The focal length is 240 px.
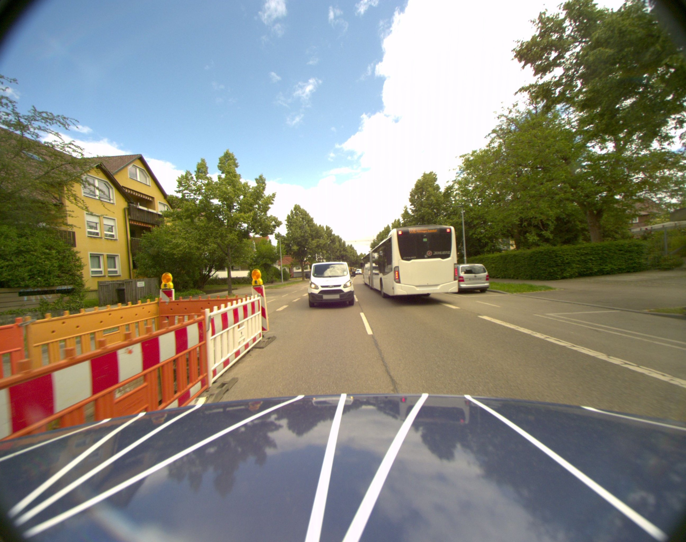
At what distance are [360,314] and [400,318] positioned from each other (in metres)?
1.70

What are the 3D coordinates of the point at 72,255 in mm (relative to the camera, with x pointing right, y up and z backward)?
(-11288, 756, -10000)

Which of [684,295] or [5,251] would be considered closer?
[5,251]

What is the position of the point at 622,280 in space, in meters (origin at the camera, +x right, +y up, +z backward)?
(14.73, -0.38, -12.74)

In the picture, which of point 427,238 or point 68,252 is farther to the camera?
point 68,252

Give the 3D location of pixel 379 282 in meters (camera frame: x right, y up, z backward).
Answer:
(1.93, -0.48, -13.21)

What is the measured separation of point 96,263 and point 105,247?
1.24 m

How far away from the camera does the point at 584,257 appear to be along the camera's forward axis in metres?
14.9

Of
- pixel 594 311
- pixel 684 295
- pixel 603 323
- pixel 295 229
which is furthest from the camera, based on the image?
pixel 295 229

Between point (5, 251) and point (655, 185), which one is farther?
point (655, 185)

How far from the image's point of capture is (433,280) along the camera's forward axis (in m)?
8.32

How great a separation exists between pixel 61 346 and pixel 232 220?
11964mm

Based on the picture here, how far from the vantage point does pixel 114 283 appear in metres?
14.7

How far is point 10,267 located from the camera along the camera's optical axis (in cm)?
781

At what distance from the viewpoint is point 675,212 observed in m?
13.5

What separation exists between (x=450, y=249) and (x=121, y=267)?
23.3m

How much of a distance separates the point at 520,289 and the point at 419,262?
7343 mm

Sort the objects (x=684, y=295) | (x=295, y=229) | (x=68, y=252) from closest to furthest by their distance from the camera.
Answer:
(x=684, y=295), (x=68, y=252), (x=295, y=229)

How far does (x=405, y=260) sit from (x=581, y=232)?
27666mm

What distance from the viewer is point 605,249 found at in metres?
14.7

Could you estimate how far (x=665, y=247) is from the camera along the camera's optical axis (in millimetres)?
16856

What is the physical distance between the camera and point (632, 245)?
14.5 m

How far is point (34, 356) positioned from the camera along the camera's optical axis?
3214 millimetres
